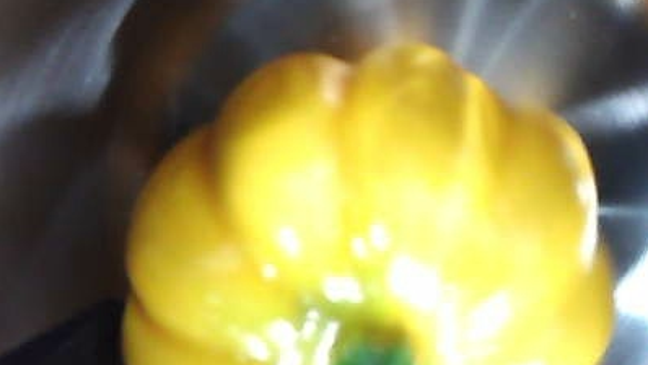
By how much, and which way, is the small glossy yellow-orange ribbed pumpkin located at (368, 294) off to the side of the gripper? Tell me briefly.
Roughly 0.2 inches left.
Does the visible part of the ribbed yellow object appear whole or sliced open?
The visible part of the ribbed yellow object appears whole.
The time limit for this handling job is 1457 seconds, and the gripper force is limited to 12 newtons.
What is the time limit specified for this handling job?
1457 seconds
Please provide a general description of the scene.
A shiny, ribbed yellow object with a green area at its centre, resembling a pumpkin or a bell pepper, is seen from close range. It rests against a reflective, silvery metallic surface. The image is somewhat blurred, and the lower part of the object lies outside the view.
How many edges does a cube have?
Twelve edges
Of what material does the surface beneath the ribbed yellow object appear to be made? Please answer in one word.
Metal
